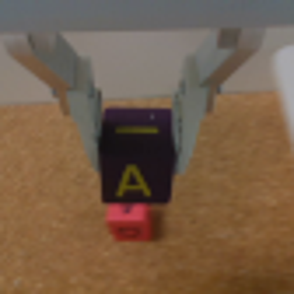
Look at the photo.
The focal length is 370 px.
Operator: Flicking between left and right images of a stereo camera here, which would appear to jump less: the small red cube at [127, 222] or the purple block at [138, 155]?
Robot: the small red cube
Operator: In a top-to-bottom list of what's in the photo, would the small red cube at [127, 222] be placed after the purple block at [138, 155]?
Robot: yes
